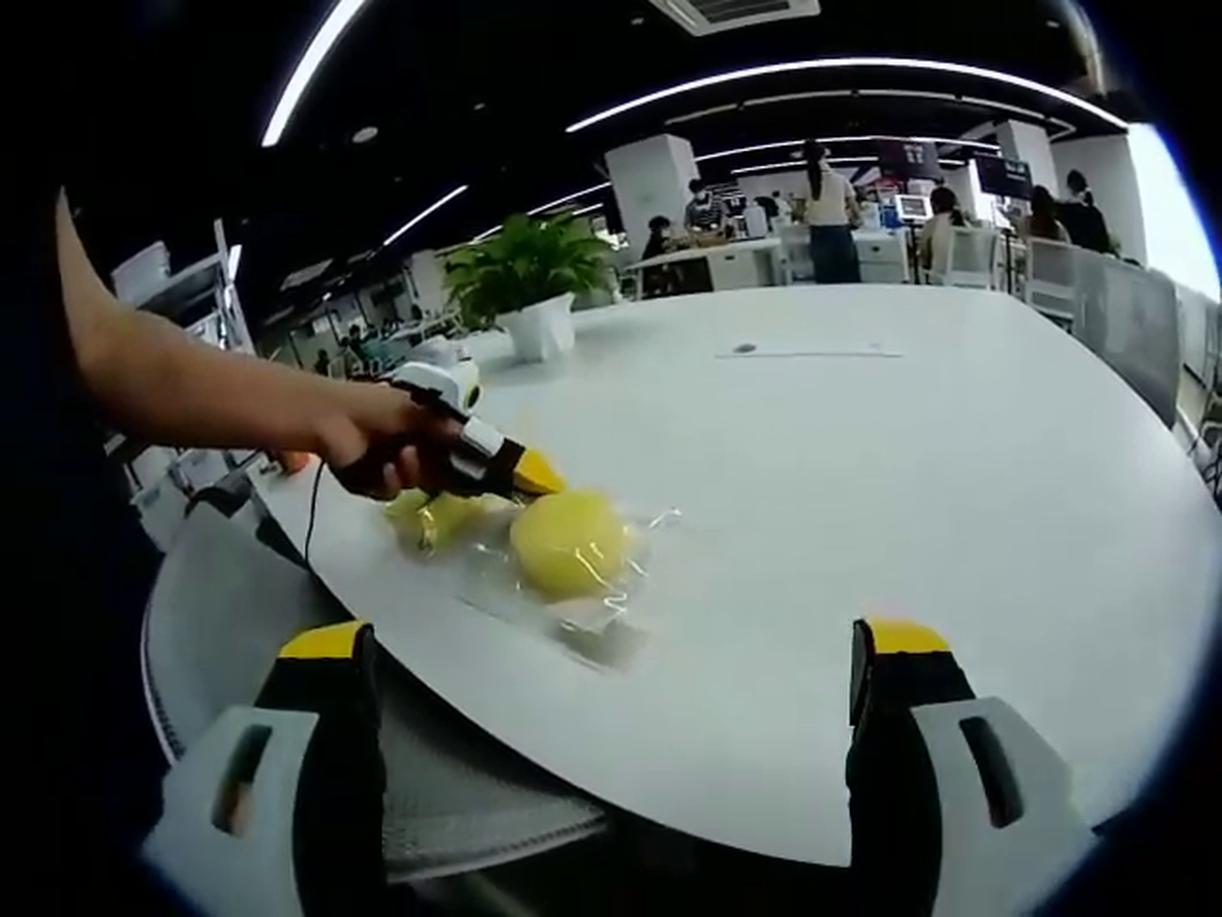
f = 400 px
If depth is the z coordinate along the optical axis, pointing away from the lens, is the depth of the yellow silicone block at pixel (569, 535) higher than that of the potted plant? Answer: No.
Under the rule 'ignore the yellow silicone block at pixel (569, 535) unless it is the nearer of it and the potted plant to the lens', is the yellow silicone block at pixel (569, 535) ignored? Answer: No.
